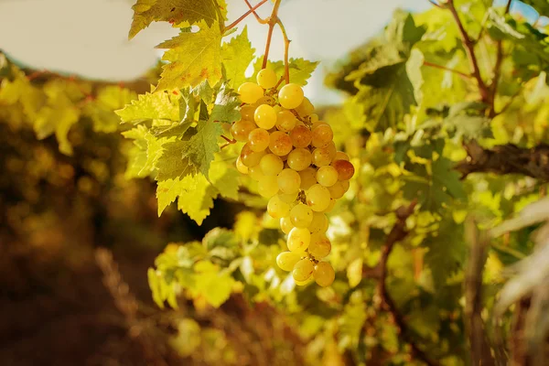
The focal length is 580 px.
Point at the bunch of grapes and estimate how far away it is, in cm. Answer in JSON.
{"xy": [293, 171], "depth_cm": 43.8}
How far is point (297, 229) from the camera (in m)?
0.45
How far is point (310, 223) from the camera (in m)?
0.45
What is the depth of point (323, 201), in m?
0.43
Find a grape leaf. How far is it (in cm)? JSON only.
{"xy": [192, 59], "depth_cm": 44.1}
